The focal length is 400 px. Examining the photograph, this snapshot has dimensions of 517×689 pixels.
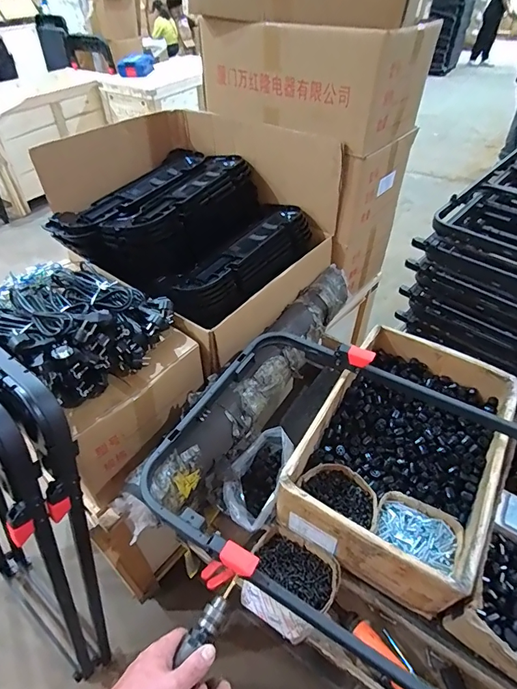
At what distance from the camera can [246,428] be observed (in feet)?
2.825

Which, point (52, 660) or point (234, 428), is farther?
point (52, 660)

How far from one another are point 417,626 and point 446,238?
1221 mm

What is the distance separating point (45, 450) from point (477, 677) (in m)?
0.848

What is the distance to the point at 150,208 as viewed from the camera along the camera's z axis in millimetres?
1024

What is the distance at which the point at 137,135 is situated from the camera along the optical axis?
1168 millimetres

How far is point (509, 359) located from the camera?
5.209 feet

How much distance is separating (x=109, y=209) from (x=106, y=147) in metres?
0.212

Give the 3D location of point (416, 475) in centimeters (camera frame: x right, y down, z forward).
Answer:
(34.8, 28.8, 88.3)

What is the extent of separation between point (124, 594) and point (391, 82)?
182.9 centimetres

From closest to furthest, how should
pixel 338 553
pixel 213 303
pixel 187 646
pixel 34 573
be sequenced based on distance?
pixel 187 646 < pixel 338 553 < pixel 213 303 < pixel 34 573

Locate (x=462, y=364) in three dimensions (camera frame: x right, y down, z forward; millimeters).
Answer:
(501, 49, 983)

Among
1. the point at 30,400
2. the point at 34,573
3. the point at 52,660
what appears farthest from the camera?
the point at 34,573

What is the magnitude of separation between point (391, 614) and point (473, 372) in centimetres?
56.3

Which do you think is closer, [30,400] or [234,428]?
[30,400]

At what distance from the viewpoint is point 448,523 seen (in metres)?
0.795

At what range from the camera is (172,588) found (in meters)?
1.352

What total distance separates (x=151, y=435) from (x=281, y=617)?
0.438 metres

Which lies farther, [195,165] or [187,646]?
[195,165]

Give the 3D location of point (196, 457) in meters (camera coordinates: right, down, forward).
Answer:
(-0.120, 0.220, 0.781)

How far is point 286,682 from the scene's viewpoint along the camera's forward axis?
123.5cm

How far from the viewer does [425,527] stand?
793 millimetres

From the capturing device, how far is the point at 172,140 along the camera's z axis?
49.59 inches
